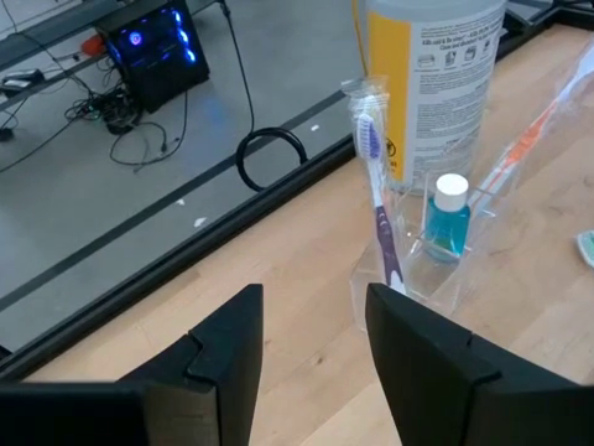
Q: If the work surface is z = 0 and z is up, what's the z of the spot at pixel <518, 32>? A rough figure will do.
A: 2 centimetres.
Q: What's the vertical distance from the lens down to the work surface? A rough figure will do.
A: 33 centimetres.
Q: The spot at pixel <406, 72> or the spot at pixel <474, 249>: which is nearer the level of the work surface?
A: The spot at pixel <474, 249>.
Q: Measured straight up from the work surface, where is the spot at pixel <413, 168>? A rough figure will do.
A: 4 centimetres.
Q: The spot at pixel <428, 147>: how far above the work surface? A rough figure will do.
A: 7 centimetres.
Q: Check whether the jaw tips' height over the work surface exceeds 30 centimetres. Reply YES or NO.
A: NO.
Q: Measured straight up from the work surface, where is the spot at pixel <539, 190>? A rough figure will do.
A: 0 centimetres.
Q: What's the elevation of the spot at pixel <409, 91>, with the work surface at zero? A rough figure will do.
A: 13 centimetres.
